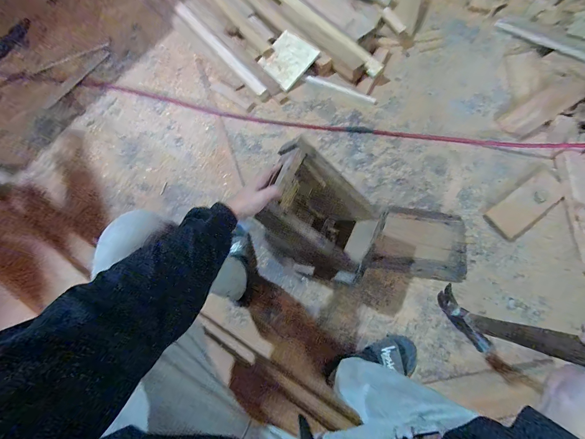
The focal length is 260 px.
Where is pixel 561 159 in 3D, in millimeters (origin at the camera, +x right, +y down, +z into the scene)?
(929, -207, 905)

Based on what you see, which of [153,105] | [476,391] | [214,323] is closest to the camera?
[476,391]

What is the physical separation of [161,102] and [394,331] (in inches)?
46.23

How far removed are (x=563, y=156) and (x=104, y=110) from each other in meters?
1.680

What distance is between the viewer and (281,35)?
1074 millimetres

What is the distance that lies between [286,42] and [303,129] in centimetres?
40.9

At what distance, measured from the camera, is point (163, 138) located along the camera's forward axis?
0.982m

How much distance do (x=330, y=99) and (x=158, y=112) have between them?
2.215ft

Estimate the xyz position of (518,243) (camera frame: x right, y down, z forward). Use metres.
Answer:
(0.705, 0.075, 0.817)

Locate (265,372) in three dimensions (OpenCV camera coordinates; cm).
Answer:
(-6.9, 39.0, 66.6)

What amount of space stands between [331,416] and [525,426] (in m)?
0.462

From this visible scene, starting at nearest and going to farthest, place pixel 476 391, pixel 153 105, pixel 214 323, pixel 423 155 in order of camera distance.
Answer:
pixel 476 391, pixel 214 323, pixel 423 155, pixel 153 105

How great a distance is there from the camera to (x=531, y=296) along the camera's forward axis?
75.4 centimetres

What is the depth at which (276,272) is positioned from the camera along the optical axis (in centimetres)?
79.1

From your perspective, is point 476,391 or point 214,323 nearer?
point 476,391

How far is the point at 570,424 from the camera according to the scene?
0.234m

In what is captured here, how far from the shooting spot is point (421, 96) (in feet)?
3.301

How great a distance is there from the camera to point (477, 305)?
0.790 metres

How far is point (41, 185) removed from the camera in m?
0.943

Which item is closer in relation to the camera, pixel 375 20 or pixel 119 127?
pixel 119 127

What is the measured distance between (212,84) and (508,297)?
1.268 metres

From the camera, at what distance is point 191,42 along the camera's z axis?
112.8 cm
